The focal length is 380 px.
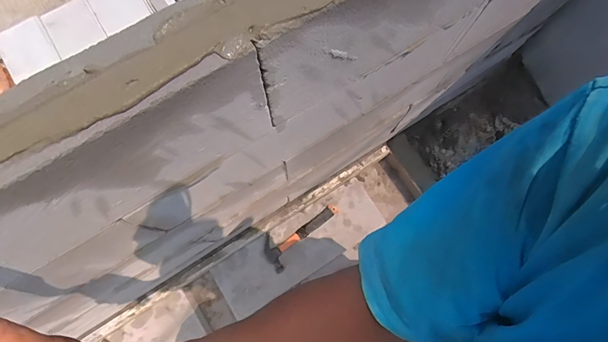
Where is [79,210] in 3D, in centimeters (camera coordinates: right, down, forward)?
(-23.3, 4.1, 38.9)

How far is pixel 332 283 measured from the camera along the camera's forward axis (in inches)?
13.33

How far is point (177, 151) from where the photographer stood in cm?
40.0

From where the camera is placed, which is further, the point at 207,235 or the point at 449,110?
the point at 449,110

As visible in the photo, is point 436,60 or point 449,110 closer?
point 436,60

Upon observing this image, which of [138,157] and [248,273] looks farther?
[248,273]

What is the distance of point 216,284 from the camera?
4.267ft

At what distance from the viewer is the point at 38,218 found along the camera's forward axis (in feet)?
1.16

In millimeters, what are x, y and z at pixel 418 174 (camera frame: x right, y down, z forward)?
(445, 12, 1465)

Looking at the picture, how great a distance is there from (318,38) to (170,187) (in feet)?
0.86

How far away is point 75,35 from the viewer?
1507 millimetres

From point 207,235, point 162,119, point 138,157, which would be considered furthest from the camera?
point 207,235

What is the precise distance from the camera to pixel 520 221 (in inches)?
8.48

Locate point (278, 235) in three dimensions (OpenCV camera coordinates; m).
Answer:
(-0.089, 0.220, 1.296)

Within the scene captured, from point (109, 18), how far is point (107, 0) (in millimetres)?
67

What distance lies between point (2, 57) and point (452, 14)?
1694 mm

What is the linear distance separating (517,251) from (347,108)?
1.504 ft

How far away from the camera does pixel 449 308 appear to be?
26.9 centimetres

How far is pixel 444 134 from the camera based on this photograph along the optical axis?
1459 millimetres

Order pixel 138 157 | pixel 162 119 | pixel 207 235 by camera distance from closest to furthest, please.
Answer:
pixel 162 119 → pixel 138 157 → pixel 207 235

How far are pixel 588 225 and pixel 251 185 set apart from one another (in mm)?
563

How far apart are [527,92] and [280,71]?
4.690 feet

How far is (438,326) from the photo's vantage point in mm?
283
